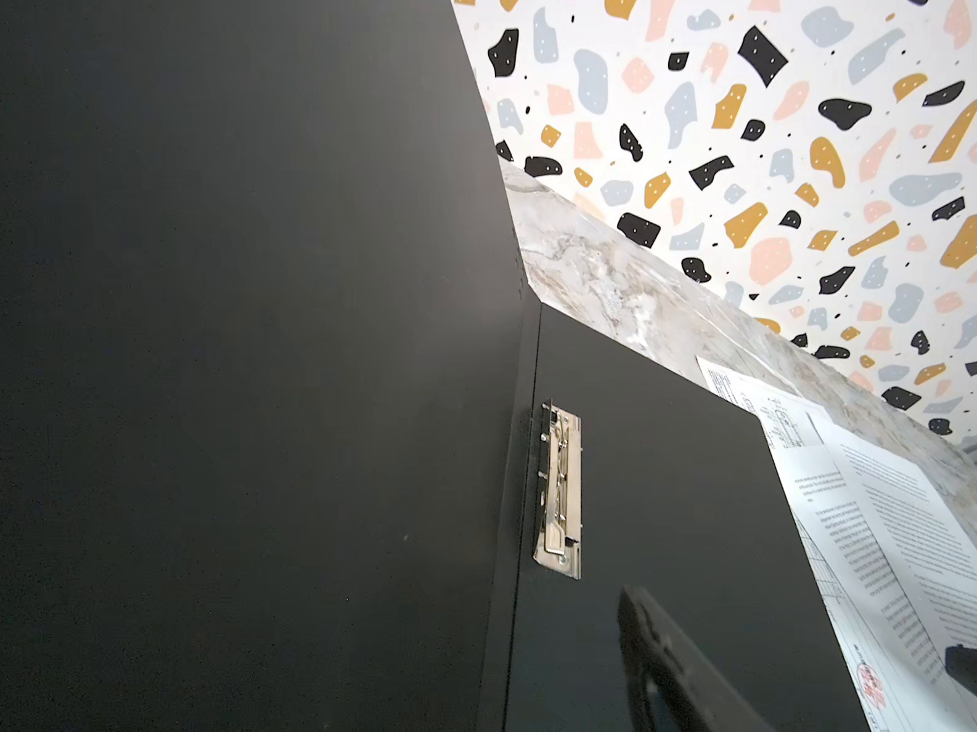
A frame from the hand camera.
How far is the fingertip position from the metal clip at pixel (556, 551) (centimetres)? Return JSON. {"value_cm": 11.8}
